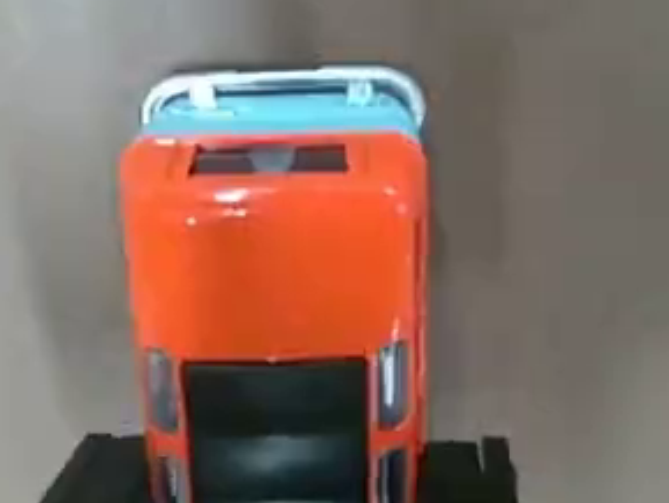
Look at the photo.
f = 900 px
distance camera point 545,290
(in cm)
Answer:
19.1
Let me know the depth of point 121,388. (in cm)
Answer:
19.5
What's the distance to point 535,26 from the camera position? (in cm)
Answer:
16.9
